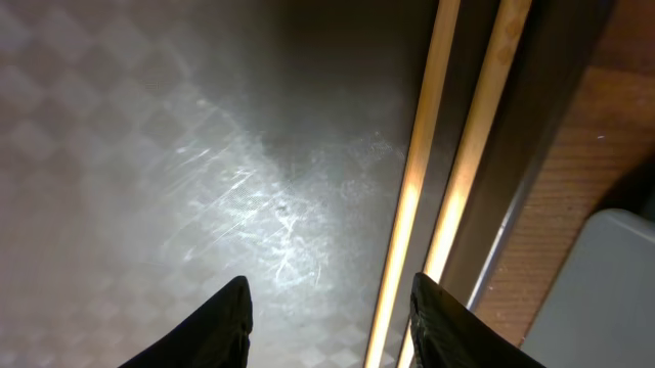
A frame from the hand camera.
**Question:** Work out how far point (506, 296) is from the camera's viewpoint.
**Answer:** ~15.5 centimeters.

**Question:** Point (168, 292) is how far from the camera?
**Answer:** ~14.6 centimeters.

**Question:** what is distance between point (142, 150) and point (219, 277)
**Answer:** ~6.2 centimeters.

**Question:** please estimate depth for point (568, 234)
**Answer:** ~14.0 centimeters.

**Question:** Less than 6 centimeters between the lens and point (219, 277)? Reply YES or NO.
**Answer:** NO.

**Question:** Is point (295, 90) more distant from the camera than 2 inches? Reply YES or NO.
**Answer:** YES.

